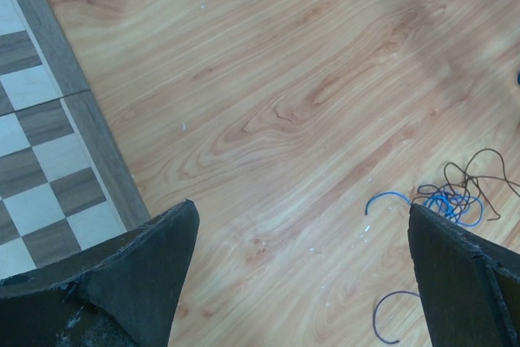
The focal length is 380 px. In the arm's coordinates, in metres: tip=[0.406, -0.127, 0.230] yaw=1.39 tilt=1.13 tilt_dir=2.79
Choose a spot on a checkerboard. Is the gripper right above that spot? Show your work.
Checkerboard: pixel (22, 211)
Spot straight below the gripper: (219, 230)
Offset right in the picture ≈ -0.149 m
Offset up in the picture ≈ 0.009 m
Picture right, in the arm's axes = (cos(yaw), sin(yaw)) = (cos(1.39), sin(1.39)) = (0.180, 0.984)
Picture up, in the arm's axes = (-sin(yaw), cos(yaw)) = (-0.984, 0.180)
Move = offset right × picture right + offset up × picture up = -0.149 × (0.180, 0.984) + 0.009 × (-0.984, 0.180) = (-0.036, -0.145) m
Goal = tip + move = (0.406, -0.127) + (-0.036, -0.145) = (0.370, -0.272) m
Distance to move = √((-0.036)² + (-0.145)²) = 0.149 m
Lined up (within 0.02 m)? 0.149 ≥ 0.02, so no
